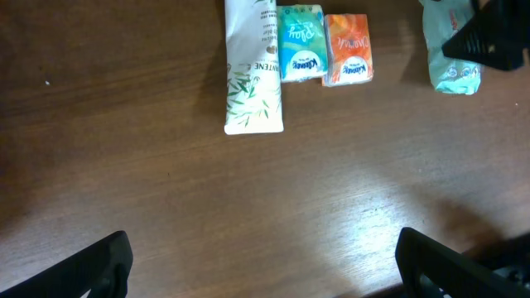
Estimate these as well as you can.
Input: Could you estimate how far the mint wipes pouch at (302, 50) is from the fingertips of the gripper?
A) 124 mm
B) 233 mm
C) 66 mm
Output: B
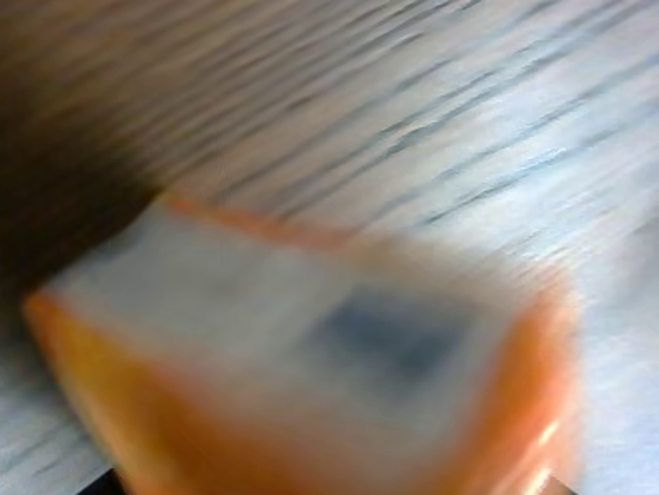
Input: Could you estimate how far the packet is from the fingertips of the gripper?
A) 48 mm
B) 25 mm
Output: B
